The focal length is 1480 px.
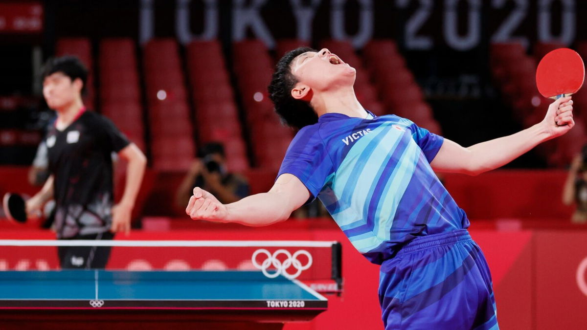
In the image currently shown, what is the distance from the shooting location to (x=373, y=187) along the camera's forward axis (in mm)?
4547

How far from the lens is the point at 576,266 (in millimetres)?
9055

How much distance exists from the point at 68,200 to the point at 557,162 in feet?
33.6

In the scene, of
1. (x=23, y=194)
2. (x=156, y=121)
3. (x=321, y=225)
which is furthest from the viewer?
(x=156, y=121)

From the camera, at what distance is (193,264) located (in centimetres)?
862

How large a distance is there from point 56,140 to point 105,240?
602 millimetres

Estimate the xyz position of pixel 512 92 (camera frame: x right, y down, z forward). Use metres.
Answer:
(3.03, -1.01, 20.53)

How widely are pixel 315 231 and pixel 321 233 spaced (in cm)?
4

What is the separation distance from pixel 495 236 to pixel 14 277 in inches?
146

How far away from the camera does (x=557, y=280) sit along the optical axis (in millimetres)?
9039

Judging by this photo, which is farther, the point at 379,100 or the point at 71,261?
the point at 379,100

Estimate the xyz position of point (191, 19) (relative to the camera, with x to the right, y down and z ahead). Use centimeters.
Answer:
(-149, -214, 2180)

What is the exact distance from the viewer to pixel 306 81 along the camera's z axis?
16.2ft

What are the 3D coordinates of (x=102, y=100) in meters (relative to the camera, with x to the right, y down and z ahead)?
(-2.32, -0.78, 18.09)

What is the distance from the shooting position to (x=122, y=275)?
6422mm

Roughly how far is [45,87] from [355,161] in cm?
392

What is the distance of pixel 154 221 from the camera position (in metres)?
11.0

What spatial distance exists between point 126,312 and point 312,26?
700 inches

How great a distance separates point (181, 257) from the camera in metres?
8.60

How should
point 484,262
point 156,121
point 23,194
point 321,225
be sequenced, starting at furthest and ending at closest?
1. point 156,121
2. point 23,194
3. point 321,225
4. point 484,262

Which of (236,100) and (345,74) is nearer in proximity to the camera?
(345,74)

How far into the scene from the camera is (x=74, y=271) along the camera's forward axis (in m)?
6.46
